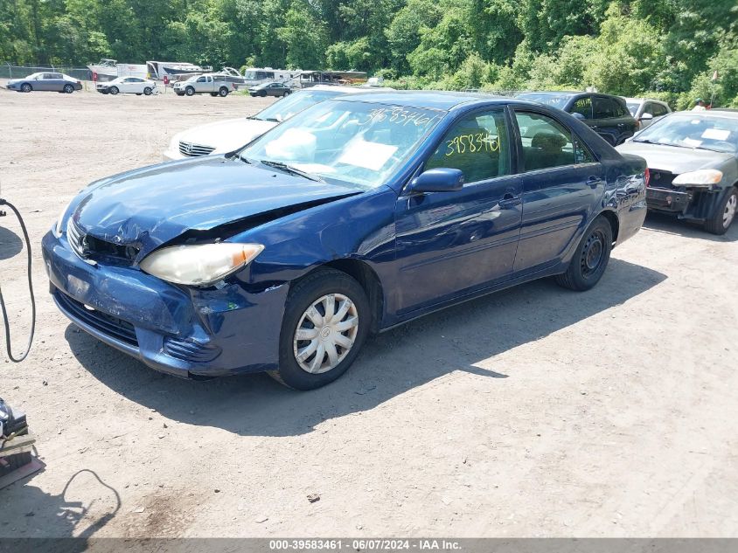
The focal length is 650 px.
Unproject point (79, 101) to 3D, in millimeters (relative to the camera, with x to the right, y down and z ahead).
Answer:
(-14717, -8879, 32917)

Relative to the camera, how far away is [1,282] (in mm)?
5561

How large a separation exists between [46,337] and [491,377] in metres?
3.12

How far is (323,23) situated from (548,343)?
268 ft

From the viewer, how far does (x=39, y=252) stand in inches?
256

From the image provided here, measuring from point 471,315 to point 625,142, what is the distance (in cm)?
615

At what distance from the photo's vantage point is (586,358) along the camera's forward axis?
192 inches

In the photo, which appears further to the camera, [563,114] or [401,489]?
[563,114]

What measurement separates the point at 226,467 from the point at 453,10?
54.3m

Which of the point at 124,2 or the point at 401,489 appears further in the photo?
the point at 124,2

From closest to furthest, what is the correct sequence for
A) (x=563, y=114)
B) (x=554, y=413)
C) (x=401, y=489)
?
1. (x=401, y=489)
2. (x=554, y=413)
3. (x=563, y=114)

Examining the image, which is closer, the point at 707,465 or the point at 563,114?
the point at 707,465

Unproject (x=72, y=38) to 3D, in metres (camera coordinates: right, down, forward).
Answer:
(-33.29, -26.67, 72.71)

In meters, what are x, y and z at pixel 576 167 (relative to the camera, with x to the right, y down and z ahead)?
(1.85, -0.98, 5.78)

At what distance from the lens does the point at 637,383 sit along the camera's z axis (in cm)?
456

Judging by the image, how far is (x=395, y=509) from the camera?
3078 mm

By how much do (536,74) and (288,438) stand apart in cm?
3447

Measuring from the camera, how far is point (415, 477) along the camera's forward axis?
333 centimetres

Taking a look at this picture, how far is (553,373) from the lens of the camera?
4.61m

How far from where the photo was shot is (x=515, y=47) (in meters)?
46.2

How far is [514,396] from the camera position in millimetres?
4242

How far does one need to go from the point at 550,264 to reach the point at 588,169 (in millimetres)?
942

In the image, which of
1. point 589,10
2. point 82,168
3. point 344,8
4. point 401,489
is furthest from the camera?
point 344,8
